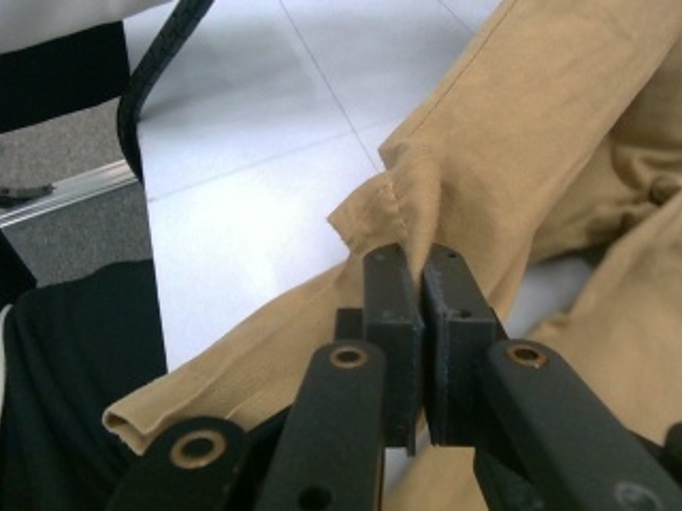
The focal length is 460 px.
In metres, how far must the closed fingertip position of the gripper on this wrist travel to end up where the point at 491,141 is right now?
0.057

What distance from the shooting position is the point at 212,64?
11.24 inches

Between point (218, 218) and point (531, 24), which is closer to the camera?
point (531, 24)

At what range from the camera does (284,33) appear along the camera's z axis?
29.6cm

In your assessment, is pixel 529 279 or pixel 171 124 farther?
pixel 171 124

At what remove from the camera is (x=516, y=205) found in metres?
0.124

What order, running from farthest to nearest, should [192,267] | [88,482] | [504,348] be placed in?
[88,482] → [192,267] → [504,348]

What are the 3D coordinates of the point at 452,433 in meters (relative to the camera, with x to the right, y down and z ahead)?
(0.019, 0.030, 0.077)

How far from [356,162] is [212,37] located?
154mm

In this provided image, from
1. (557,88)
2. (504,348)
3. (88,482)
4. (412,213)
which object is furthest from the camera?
(88,482)

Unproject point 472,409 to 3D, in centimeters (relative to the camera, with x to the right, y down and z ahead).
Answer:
(2.2, 2.6, 7.6)

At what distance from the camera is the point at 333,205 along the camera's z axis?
0.694 feet

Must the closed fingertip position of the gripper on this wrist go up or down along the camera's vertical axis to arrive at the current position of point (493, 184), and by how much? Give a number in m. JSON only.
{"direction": "up", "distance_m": 0.026}

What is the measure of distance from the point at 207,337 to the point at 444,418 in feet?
0.416

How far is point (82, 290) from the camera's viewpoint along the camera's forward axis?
0.316m

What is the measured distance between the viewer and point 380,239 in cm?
11.8

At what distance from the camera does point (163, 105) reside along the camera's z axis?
270mm

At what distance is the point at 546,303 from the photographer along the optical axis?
0.172 metres

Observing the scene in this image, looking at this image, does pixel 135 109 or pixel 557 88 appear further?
pixel 135 109

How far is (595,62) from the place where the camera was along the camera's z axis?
6.33 inches

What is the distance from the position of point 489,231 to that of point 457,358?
55 mm

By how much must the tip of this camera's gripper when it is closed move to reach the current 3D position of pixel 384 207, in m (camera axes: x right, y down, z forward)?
(-0.004, -0.019, 0.007)

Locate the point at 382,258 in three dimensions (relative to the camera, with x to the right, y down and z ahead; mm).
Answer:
(10, 1, 108)

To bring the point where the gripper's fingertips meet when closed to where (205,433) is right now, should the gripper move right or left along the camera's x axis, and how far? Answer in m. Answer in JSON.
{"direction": "left", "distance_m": 0.032}

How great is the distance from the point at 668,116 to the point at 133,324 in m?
0.302

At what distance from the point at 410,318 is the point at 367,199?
5.0 centimetres

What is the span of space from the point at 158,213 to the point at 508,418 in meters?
0.200
